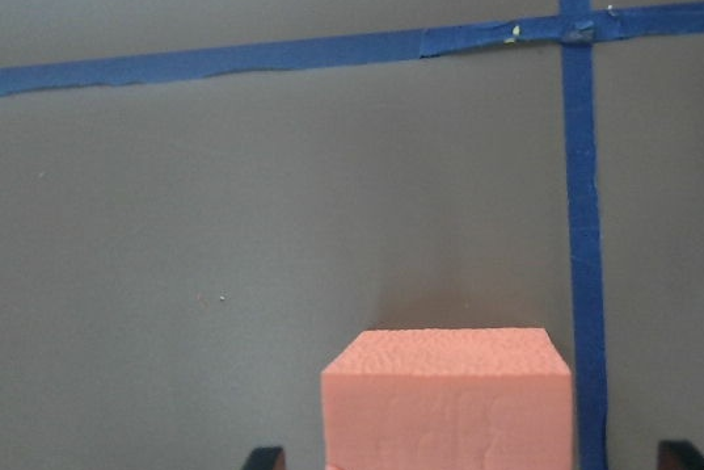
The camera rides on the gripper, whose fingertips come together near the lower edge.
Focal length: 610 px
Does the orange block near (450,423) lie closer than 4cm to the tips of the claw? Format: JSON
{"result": true}
